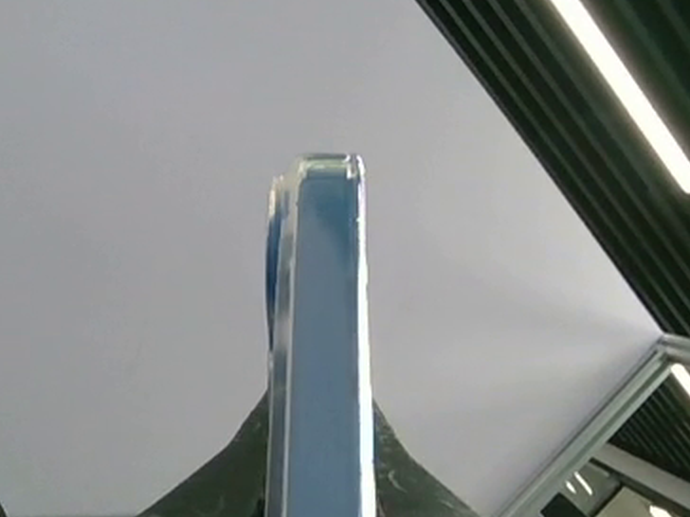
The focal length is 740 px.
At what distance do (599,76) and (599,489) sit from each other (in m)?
2.989

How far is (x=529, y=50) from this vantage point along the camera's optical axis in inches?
114.53

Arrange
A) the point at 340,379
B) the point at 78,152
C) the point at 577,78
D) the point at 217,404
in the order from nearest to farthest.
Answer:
the point at 340,379
the point at 78,152
the point at 217,404
the point at 577,78

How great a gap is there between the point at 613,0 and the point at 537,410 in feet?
6.028

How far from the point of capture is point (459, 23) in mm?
3154

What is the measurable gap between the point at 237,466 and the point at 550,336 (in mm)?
920

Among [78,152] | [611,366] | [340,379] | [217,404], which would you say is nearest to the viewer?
[340,379]

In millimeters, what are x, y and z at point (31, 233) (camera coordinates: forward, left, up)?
(796, 339, 26)

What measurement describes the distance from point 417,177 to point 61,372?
18.55 inches

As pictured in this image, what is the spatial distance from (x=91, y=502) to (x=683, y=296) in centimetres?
310.7

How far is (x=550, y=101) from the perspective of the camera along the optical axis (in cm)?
305.4

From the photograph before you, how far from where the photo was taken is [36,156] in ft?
2.601

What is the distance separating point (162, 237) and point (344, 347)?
2.548ft

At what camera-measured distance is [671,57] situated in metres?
2.358

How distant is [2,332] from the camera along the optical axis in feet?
2.607

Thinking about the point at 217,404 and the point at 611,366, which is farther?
the point at 611,366

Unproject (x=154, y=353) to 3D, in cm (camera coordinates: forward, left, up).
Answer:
(83.8, 21.8, -10.9)

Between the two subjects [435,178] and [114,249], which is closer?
[114,249]

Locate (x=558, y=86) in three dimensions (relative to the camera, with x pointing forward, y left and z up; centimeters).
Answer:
(293.2, -82.8, 66.7)

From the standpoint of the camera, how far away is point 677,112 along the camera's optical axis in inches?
98.92

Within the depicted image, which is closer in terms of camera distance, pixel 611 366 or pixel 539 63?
pixel 611 366

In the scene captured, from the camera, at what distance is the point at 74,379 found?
2.680 ft

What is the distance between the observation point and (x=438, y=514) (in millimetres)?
83
